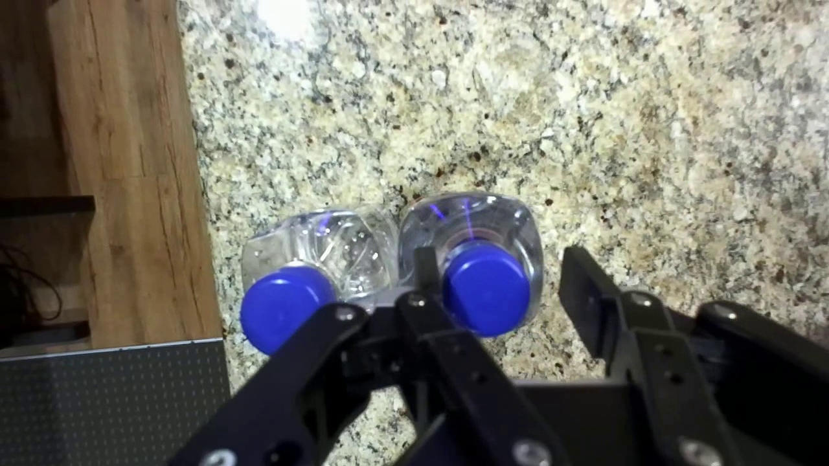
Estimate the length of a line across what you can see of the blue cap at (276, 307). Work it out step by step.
Actual size ≈ 3.3 cm
Endpoints: (244, 334), (321, 270)
Size in the image = √((321 - 244)² + (334 - 270)²) = 100 px
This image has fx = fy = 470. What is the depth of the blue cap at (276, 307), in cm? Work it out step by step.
Distance from the camera = focal length · actual size / size in the image = 470 · 3.3 / 100 = 15.5 cm
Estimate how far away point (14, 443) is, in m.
1.260
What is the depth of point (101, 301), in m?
1.224
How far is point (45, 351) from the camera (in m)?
1.234
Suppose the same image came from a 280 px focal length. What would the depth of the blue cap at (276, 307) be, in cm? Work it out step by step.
Distance from the camera = focal length · actual size / size in the image = 280 · 3.3 / 100 = 9.2 cm
